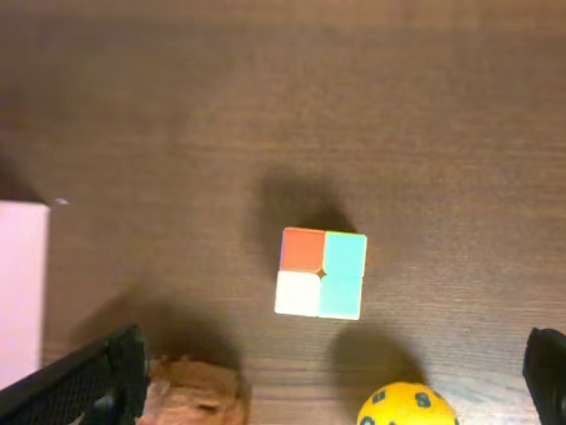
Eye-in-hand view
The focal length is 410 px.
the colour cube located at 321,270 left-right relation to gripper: Left.
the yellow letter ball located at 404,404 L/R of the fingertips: Right.
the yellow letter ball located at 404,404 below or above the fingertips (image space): Below.
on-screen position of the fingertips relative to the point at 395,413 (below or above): Above.
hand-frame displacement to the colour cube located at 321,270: 12 mm left; 67 mm down; 129 mm forward.
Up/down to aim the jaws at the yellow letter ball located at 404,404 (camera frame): Down.
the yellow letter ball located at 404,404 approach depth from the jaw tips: 95 mm.
